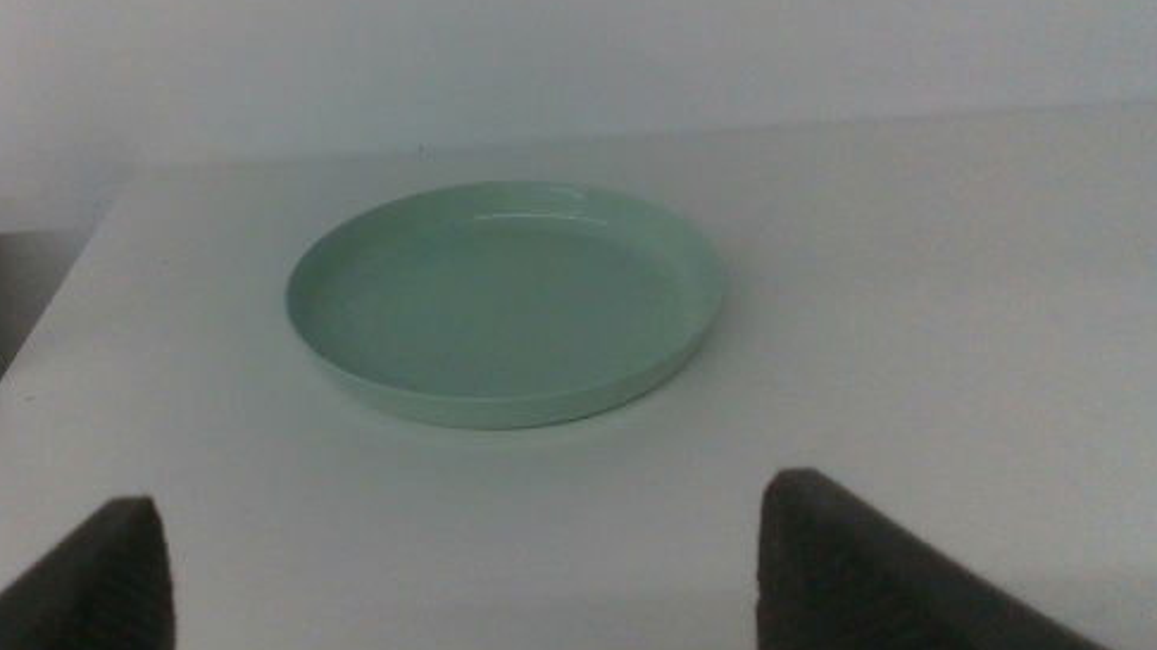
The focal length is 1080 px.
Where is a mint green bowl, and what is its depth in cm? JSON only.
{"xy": [501, 301], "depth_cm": 48.7}
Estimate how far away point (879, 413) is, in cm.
39.7
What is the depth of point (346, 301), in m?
0.496
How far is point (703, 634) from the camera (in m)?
0.314
